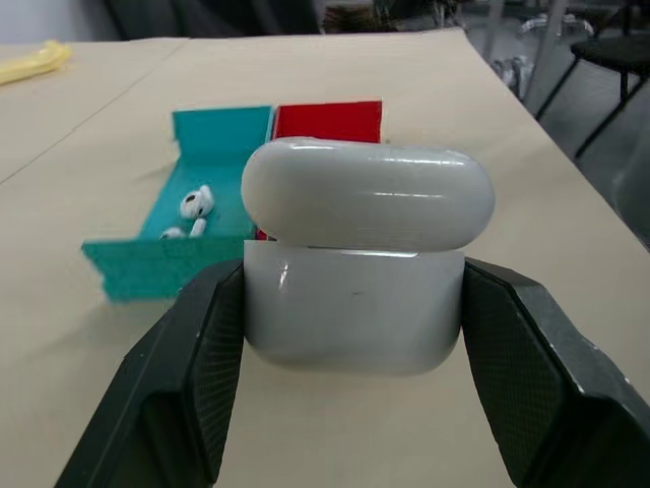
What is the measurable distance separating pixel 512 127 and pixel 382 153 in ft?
0.998

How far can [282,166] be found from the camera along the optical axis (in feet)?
0.261

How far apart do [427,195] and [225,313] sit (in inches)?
1.80

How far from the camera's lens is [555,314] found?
0.067 m

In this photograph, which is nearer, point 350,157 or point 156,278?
point 350,157

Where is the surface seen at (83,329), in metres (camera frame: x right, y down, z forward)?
(-0.106, 0.037, 0.175)

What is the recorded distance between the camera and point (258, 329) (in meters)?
0.088

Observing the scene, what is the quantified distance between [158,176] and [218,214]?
0.252 ft

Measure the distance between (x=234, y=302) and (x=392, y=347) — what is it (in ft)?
0.112

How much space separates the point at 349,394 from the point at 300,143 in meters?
0.071

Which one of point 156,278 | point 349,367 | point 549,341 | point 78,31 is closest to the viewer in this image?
point 549,341

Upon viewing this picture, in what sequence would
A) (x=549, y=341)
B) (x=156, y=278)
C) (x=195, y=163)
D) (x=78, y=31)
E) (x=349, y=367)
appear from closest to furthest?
1. (x=549, y=341)
2. (x=349, y=367)
3. (x=156, y=278)
4. (x=195, y=163)
5. (x=78, y=31)

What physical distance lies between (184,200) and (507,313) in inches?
8.78

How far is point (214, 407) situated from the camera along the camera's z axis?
6.8 centimetres

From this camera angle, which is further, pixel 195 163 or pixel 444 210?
pixel 195 163

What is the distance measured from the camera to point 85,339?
0.171 meters

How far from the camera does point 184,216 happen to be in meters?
0.246

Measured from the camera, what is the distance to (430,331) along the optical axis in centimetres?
8.5

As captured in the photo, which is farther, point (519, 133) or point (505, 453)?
point (519, 133)

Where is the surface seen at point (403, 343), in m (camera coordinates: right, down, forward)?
(0.017, 0.020, 0.084)

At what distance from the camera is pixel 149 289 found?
19.0cm

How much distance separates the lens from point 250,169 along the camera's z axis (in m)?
0.084

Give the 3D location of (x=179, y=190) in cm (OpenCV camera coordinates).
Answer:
(-10.0, -3.8, 27.7)
